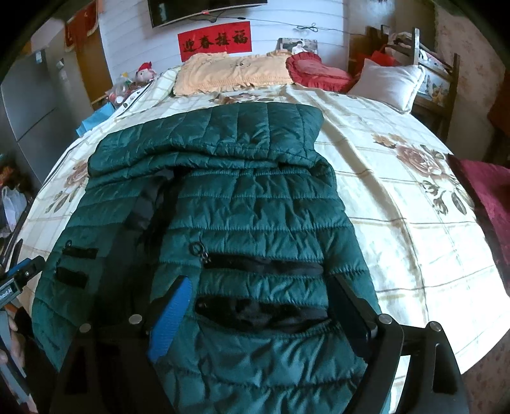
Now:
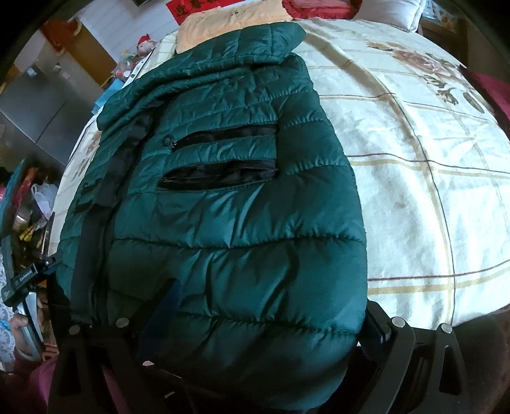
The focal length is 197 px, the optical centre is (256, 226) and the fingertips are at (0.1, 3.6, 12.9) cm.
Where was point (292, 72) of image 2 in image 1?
[327, 189]
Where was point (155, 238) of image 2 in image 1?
[212, 374]
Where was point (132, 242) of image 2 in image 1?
[176, 372]
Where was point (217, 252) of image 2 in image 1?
[288, 390]
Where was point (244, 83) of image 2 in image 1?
[278, 190]
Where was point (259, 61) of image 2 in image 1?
[292, 162]
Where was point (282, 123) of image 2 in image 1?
[330, 266]
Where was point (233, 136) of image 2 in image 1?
[283, 272]
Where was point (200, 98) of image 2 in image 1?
[227, 193]
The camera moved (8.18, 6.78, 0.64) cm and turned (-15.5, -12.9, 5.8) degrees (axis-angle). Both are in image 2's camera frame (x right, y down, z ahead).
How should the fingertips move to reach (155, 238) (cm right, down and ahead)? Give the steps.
Same point in image 1: (212, 374)
Lens distortion: noticeable, but triangulation still works here
Corrected for the turn = (212, 374) rotated by (15.5, 12.9, -5.8) degrees = (271, 303)
Shift in x = 271 − 155 = 116 px
Pixels from centre = 271 − 256 = 15 px
Depth = (focal length × move right − pixels from centre × move ahead) / shift = (197 × 8.18 − 15 × 0.64) / 116 = (1611.46 − 9.6) / 116 = 1601.86 / 116 = 13.8 cm
Right of the camera ≈ -7.8 cm
Down from the camera ≈ 0.9 cm
From the fingertips = (right, down, depth) − fingertips = (-7.8, 0.9, 13.8) − (0.1, 3.6, 12.9) = (-7.9, -2.7, 0.9) cm
Between the fingers? no
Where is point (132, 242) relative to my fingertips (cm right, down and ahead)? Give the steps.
Same point in image 1: (176, 372)
Lens distortion: noticeable, but triangulation still works here
Corrected for the turn = (176, 372) rotated by (15.5, 12.9, -5.8) degrees = (241, 301)
Shift in x = 241 − 132 = 109 px
Pixels from centre = 241 − 256 = -15 px
Depth = (focal length × move right − pixels from centre × move ahead) / shift = (197 × 8.18 − (-15) × 0.64) / 109 = (1611.46 − (-9.6)) / 109 = 1621.06 / 109 = 14.9 cm
Right of the camera ≈ -11.0 cm
Down from the camera ≈ 1.4 cm
From the fingertips = (right, down, depth) − fingertips = (-11.0, 1.4, 14.9) − (0.1, 3.6, 12.9) = (-11.1, -2.2, 2.0) cm
Between the fingers? no
